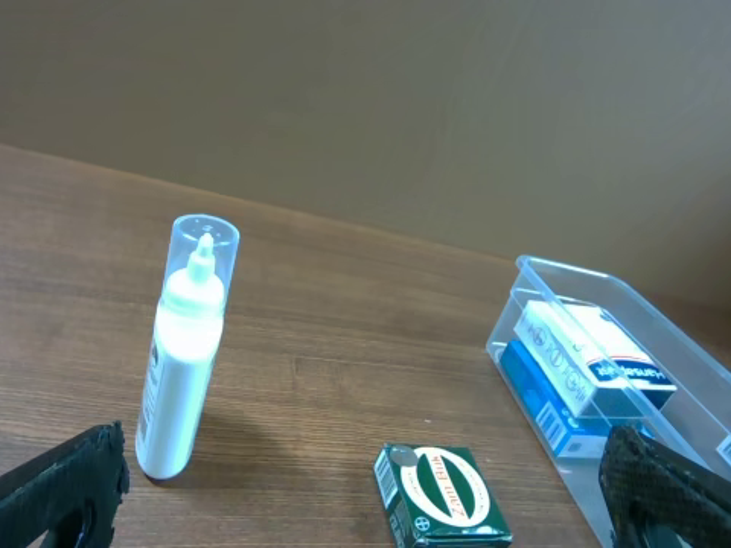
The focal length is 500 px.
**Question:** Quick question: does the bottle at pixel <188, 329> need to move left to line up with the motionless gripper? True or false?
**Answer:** False

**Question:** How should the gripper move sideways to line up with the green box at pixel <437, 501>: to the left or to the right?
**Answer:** Right

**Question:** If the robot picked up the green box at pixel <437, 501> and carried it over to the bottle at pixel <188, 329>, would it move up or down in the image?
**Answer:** Up

